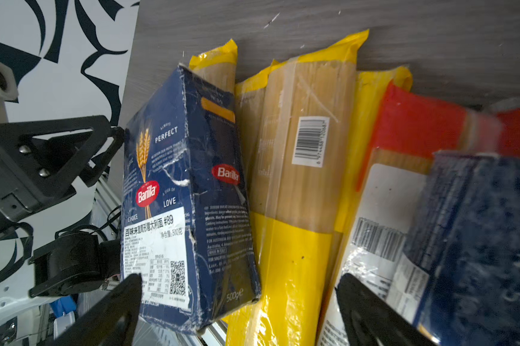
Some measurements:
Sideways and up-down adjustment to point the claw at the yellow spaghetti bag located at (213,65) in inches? 1.3 left, then 3.2 up
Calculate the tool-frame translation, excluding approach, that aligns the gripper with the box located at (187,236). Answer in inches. 1.5 left, then 0.8 down
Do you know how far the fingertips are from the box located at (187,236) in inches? 2.6
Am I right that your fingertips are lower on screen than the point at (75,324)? no
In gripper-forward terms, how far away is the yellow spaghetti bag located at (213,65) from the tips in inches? 8.5
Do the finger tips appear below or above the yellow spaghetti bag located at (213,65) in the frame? below
